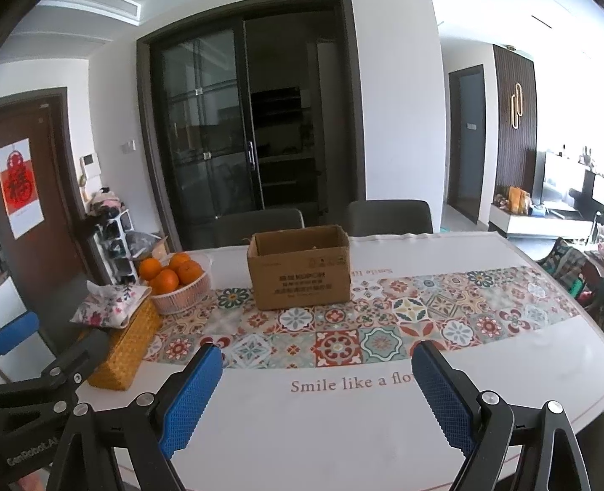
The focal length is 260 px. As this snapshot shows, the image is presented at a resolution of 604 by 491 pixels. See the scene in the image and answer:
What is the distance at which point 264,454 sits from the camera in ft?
0.978

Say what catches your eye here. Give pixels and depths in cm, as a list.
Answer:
- floral pouch (109, 305): 46.4 cm
- cardboard box (299, 270): 57.6 cm
- woven basket (122, 352): 42.6 cm

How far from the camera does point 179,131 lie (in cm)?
165.6

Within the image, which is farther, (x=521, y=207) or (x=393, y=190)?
(x=521, y=207)

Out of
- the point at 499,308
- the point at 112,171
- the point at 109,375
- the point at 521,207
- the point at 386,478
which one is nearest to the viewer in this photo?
the point at 386,478

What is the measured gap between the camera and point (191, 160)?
5.774 feet

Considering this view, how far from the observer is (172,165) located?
1.773 meters

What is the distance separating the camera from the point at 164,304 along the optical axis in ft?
2.033

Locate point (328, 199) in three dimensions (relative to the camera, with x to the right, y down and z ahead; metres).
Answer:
(0.207, -0.358, 2.000)

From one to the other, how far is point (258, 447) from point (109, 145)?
2281 millimetres

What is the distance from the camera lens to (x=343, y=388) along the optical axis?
403 mm

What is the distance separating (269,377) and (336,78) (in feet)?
6.121

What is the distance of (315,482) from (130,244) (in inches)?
81.40

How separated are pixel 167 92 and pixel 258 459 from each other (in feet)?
7.025

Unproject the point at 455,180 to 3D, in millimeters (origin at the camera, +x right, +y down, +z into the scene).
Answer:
(2392, -1100, 3510)

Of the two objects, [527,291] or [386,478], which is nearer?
[386,478]

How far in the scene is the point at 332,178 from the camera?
1912 millimetres

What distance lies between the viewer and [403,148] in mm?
1559
